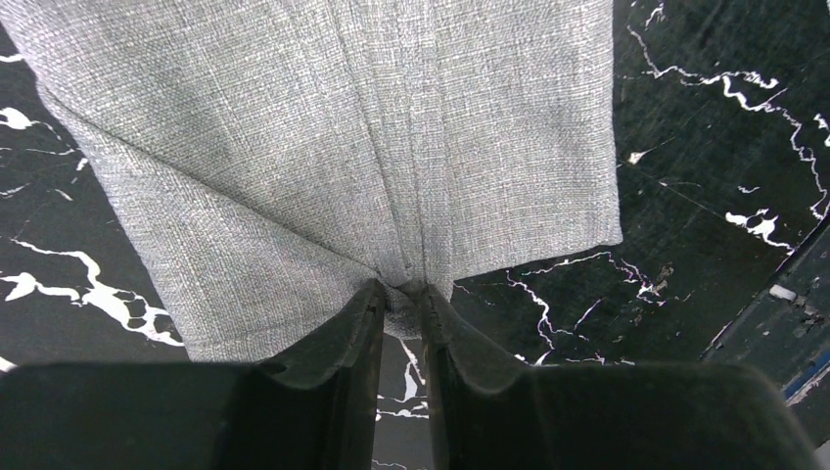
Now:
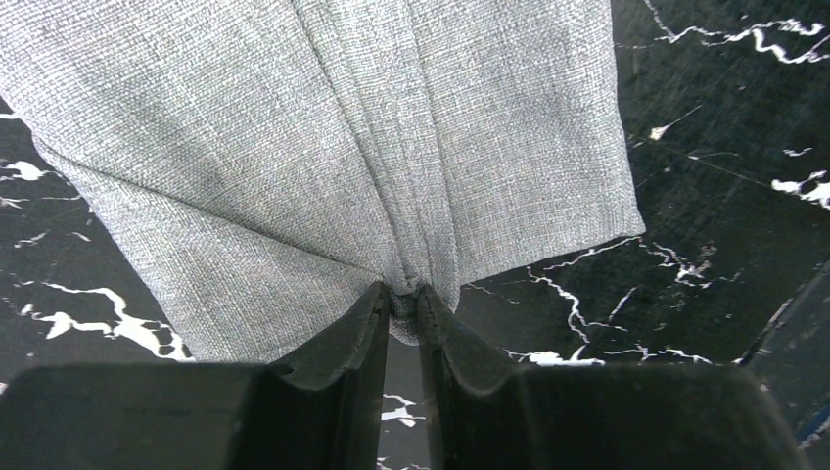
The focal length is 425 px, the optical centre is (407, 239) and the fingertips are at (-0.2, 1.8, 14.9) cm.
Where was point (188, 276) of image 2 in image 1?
[185, 249]
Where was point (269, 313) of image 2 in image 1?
[262, 294]
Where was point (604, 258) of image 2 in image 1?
[576, 269]
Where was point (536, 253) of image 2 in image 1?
[525, 254]
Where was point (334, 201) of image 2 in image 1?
[338, 188]
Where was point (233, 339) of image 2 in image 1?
[223, 315]
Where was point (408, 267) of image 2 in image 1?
[406, 258]
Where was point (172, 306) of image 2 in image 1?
[164, 277]
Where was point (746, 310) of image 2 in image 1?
[692, 330]
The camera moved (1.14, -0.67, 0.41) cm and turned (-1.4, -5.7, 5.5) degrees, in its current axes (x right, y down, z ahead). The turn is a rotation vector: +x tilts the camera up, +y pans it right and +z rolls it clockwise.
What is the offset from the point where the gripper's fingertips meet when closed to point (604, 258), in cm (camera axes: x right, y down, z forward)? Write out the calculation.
In image 1: (576, 269)
Lens distortion: small
With the camera's turn undone = (576, 269) rotated by (1.4, 5.7, -5.5) degrees = (629, 241)
Shift in x = 629 - 604 = 25 px
Pixels from centre = 629 - 407 = 222 px
Depth = (focal length × move right - pixels from centre × move ahead) / shift = (425 × 1.14 - 222 × 0.41) / 25 = (484.5 - 91.02) / 25 = 393.48 / 25 = 15.7 cm
Right of the camera = (x - centre x) × depth / focal length = (604 - 407) × 15.7 / 425 = 7.3 cm
Down from the camera = (y - centre y) × depth / focal length = (258 - 239) × 15.7 / 425 = 0.7 cm
Offset = (right, down, depth) - fingertips = (7.3, 0.7, 15.7) - (-0.2, 1.8, 14.9) = (7.5, -1.1, 0.8) cm
Would the fingertips close on that exact spot? no
